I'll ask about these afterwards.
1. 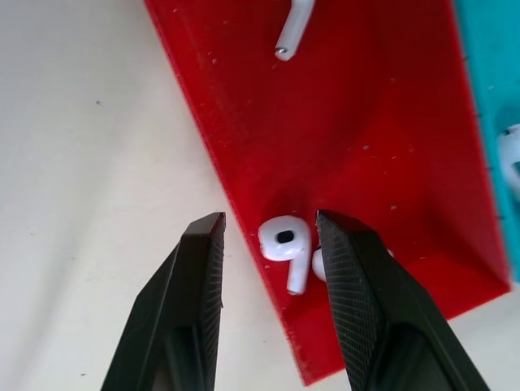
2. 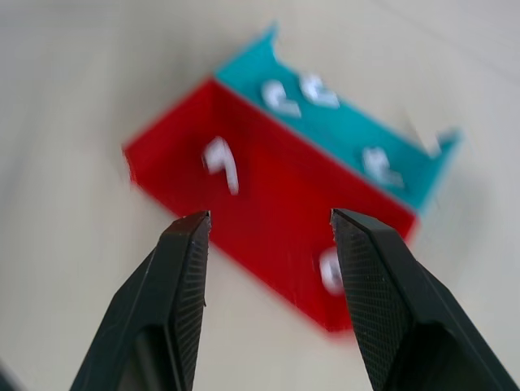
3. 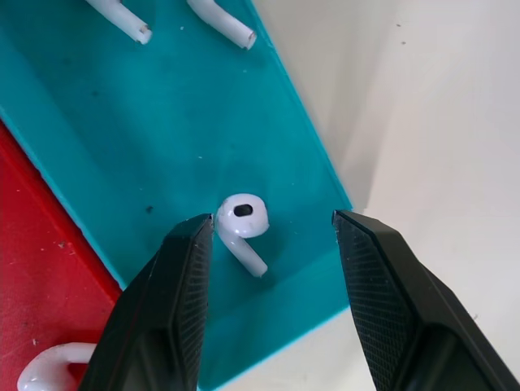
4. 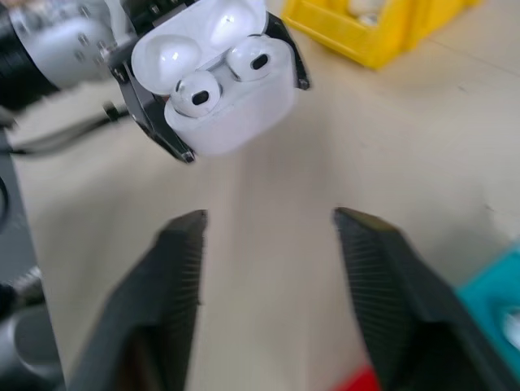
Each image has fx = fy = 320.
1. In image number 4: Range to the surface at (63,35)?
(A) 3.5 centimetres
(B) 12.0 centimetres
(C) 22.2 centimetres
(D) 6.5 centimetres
C
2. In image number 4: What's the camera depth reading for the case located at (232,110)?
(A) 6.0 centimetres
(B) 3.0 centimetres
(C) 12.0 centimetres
C
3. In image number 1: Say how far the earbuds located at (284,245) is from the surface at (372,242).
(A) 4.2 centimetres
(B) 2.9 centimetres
A
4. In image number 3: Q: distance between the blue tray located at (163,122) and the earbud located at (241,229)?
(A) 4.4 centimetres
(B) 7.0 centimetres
A
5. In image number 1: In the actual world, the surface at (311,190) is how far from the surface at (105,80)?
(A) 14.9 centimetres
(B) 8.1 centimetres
B
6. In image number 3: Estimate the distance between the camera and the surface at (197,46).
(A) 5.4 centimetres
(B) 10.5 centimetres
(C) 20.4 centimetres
B
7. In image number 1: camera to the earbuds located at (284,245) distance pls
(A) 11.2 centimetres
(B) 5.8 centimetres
A
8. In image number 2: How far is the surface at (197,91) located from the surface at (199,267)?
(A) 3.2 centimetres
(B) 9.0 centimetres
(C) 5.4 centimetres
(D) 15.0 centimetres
D
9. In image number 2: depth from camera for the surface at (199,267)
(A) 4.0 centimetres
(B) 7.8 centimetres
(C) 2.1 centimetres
B
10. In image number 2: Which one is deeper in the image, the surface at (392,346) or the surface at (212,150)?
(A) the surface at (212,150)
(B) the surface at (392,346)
A
